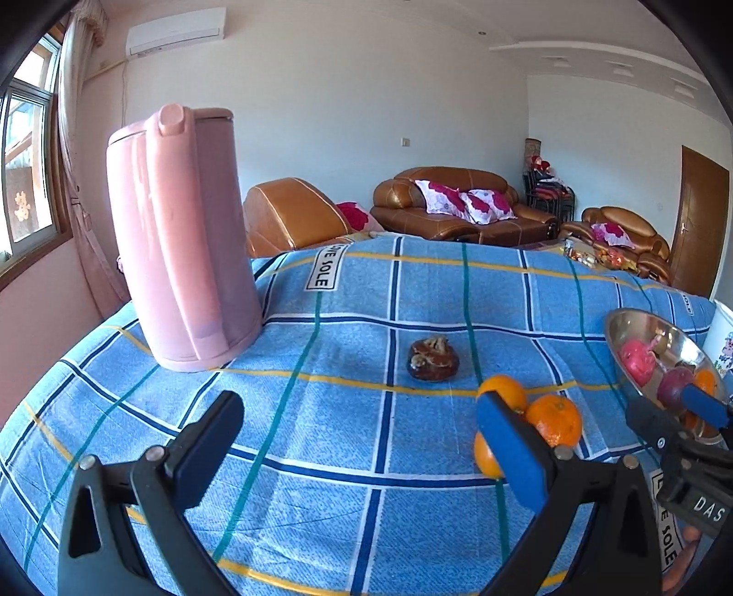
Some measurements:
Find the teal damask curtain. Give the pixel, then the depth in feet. not found
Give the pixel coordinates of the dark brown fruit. (x=433, y=359)
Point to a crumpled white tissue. can't see any crumpled white tissue
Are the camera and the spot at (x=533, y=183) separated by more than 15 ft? no
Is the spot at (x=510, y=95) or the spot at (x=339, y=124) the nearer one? spot at (x=339, y=124)
